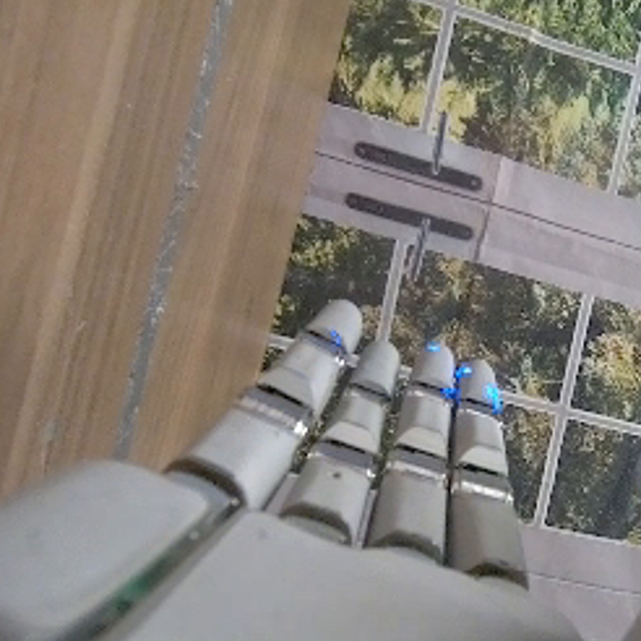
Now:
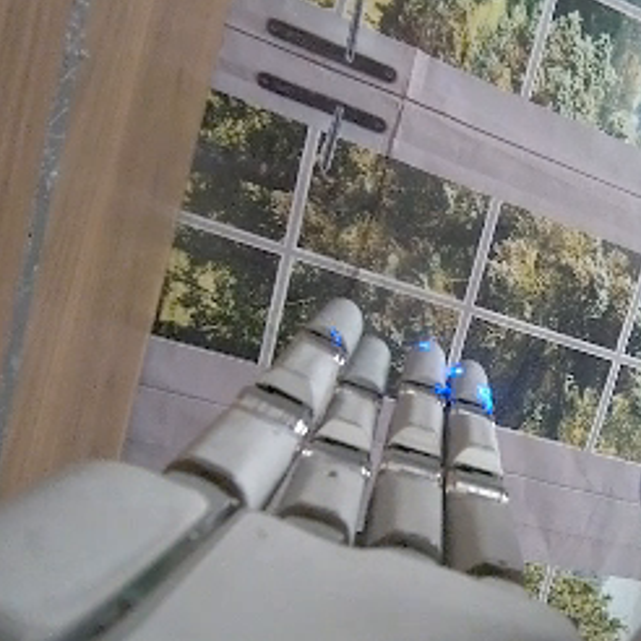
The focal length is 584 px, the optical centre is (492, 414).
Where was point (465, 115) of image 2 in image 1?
[552, 215]
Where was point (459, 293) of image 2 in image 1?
[553, 395]
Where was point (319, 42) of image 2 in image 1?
[405, 160]
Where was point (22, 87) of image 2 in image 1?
[134, 223]
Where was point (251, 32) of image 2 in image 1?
[340, 157]
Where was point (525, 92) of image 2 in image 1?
[612, 186]
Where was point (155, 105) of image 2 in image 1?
[252, 233]
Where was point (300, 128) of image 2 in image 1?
[388, 243]
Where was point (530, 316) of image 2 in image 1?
[630, 414]
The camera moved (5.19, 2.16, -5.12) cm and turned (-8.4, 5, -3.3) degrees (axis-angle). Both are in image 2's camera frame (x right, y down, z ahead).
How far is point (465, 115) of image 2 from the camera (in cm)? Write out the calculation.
Same point in image 1: (552, 215)
Lens distortion: small, but non-square pixels can throw off triangulation
Depth ≈ 61.6 cm
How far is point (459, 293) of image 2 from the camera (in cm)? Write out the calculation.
Same point in image 1: (553, 395)
Lens distortion: small, but non-square pixels can throw off triangulation
Depth ≈ 65.7 cm
